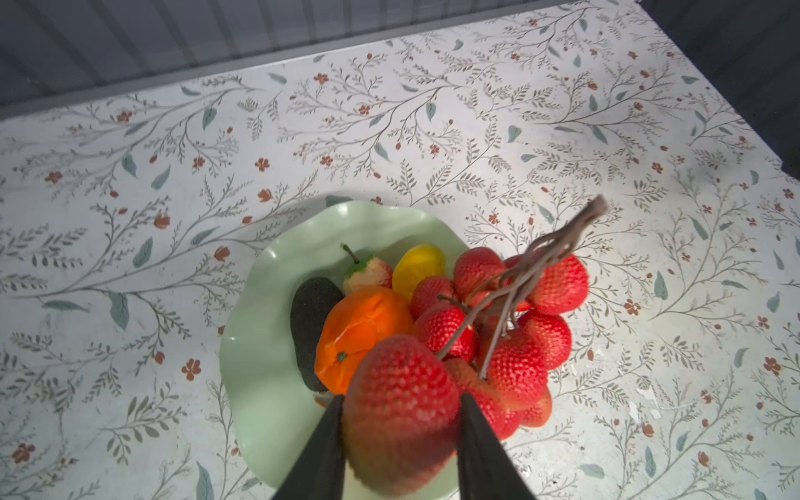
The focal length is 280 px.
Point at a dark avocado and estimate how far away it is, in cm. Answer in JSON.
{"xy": [318, 296], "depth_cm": 24.7}
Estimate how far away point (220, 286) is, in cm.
28.4
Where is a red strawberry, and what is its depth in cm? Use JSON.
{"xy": [401, 401], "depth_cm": 7.6}
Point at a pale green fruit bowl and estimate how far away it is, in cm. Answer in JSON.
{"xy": [276, 410], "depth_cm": 21.0}
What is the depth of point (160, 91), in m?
0.352
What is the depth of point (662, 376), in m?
0.299
